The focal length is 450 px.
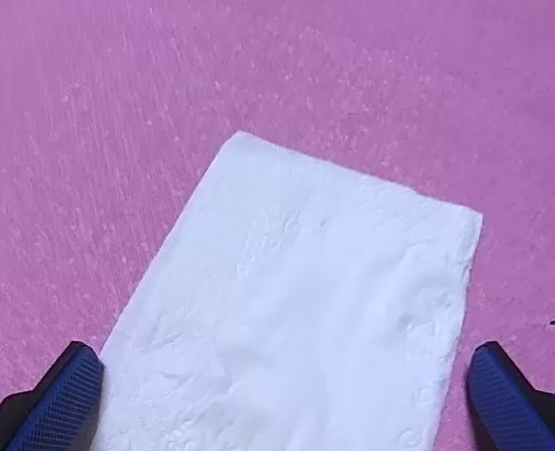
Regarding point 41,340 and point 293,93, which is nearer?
point 41,340

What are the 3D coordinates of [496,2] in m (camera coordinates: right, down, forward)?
(0.124, -0.127, 0.212)

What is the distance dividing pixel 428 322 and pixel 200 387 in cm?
6.6

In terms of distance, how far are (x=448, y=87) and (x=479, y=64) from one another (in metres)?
0.029

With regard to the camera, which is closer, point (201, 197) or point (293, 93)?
point (201, 197)

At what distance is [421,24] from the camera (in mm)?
193

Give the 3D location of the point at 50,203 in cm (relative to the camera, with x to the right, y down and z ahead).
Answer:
(-7.6, -0.7, 13.8)

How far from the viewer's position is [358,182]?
145 mm

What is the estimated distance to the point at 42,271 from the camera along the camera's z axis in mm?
126

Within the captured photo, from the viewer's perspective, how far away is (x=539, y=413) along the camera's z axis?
0.076 meters

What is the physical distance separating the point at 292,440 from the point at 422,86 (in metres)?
0.140

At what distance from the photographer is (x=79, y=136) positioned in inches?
5.95

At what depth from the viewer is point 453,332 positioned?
121 millimetres

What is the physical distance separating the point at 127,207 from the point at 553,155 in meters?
0.162

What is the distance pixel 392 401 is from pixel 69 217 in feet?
0.370

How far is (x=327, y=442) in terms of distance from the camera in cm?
10.6

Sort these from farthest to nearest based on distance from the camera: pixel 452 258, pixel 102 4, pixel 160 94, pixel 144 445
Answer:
pixel 102 4, pixel 160 94, pixel 452 258, pixel 144 445

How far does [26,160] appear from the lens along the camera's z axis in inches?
5.72

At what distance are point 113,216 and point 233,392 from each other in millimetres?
66

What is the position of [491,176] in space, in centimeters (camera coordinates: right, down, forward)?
(7.8, -1.8, 15.0)

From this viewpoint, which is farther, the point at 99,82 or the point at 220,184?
the point at 99,82

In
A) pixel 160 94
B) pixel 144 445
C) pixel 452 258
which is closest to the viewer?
pixel 144 445

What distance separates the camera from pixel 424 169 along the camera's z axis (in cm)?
15.0
